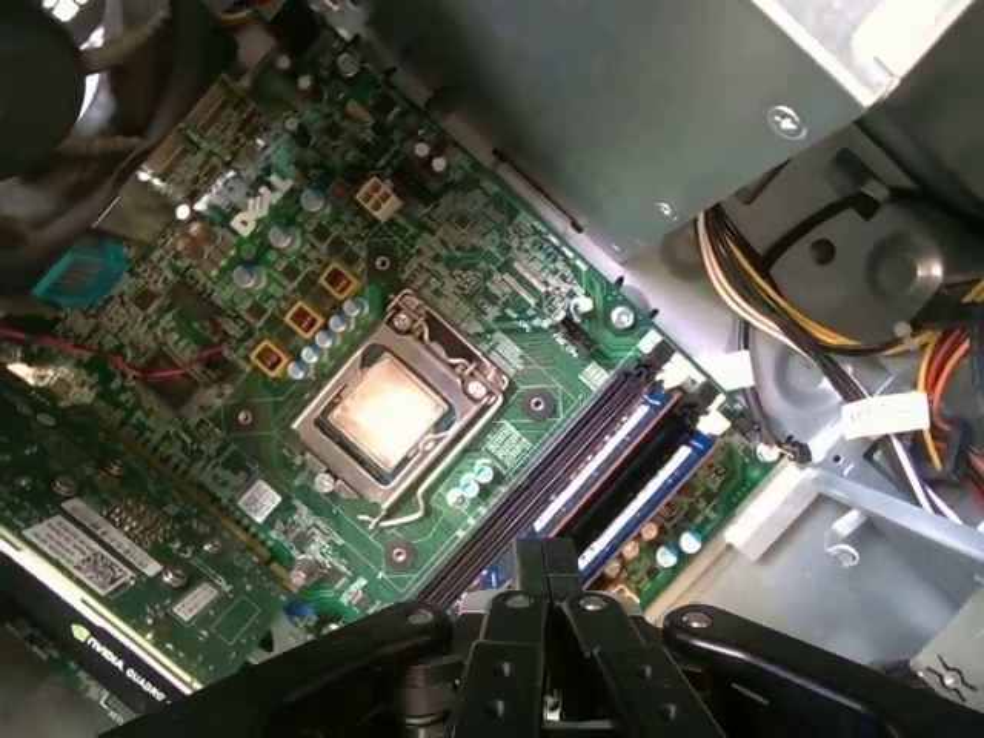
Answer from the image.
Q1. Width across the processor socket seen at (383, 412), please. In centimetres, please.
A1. About 6.7 cm

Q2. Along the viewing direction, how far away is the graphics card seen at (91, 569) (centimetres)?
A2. About 15.6 cm

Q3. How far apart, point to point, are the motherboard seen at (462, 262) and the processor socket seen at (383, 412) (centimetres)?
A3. About 6.0 cm

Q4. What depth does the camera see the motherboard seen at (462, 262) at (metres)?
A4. About 0.217 m

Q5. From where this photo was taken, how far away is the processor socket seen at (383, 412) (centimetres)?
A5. About 21.4 cm

